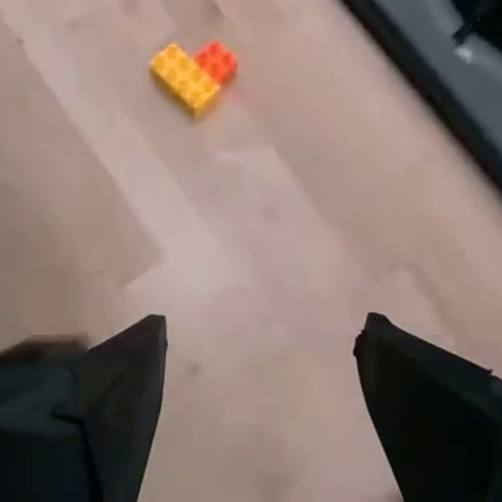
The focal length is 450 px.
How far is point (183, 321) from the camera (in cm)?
39.1
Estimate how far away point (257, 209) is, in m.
0.42
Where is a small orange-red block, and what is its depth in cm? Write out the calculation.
Pixel: (216, 60)
Endpoints: (204, 47), (233, 76)
Apparent span = √((233 − 204)² + (76 − 47)²) = 41 px
Real span ≈ 3.8 cm
Distance = focal length × real span / apparent span = 450 × 3.8 / 41 = 41.7 cm
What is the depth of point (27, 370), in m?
0.20
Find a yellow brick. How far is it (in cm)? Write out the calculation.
Pixel: (176, 70)
Endpoints: (158, 52), (211, 105)
Apparent span = √((211 − 158)² + (105 − 52)²) = 75 px
Real span ≈ 6.8 cm
Distance = focal length × real span / apparent span = 450 × 6.8 / 75 = 40.8 cm
